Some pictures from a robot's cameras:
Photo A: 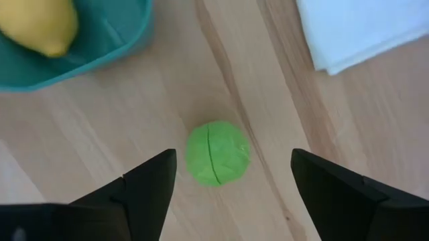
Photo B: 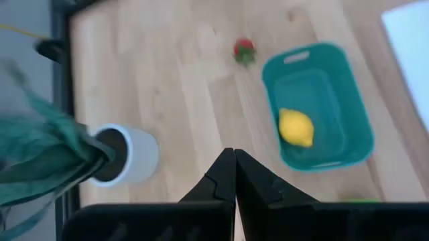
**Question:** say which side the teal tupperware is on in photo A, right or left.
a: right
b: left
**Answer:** b

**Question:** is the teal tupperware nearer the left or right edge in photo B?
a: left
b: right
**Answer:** b

